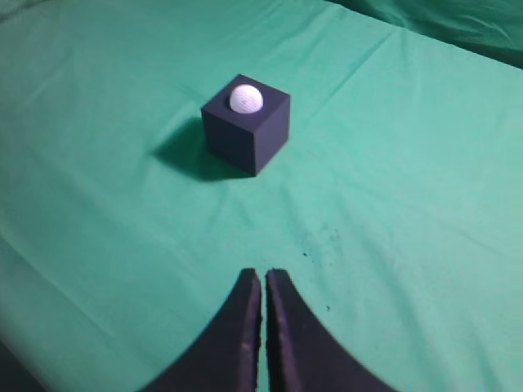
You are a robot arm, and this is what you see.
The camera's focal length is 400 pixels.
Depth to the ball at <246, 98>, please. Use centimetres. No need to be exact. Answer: 48
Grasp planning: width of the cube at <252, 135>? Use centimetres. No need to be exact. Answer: 12
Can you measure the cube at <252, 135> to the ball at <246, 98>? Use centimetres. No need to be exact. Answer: 5
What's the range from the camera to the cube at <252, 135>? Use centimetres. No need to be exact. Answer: 46
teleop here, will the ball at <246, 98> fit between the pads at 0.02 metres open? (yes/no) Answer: No.
